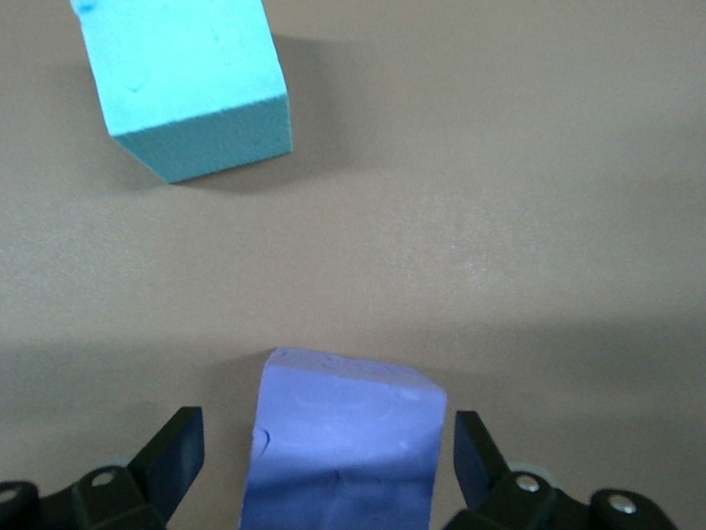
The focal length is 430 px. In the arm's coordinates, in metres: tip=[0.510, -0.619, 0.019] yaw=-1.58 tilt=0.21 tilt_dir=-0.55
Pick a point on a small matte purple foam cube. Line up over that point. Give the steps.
Small matte purple foam cube: at (343, 443)
Spot straight below the gripper: (329, 431)
Gap right in the image: about 0.003 m
Gap up in the image: about 0.004 m
Image right, in the arm's axes = (cos(yaw), sin(yaw)) = (cos(-1.58), sin(-1.58)) = (-0.009, -1.000)
Image up, in the arm's axes = (-sin(yaw), cos(yaw)) = (1.000, -0.009)
Move = gap right * image right + gap up * image up = 0.003 * (-0.009, -1.000) + 0.004 * (1.000, -0.009) = (0.004, -0.003) m
Goal = tip + move = (0.510, -0.619) + (0.004, -0.003) = (0.514, -0.622) m
Length of the move = sqrt(0.004^2 + (-0.003)^2) = 0.005 m
Lined up already (within 0.02 m)? 0.005 < 0.02, so yes
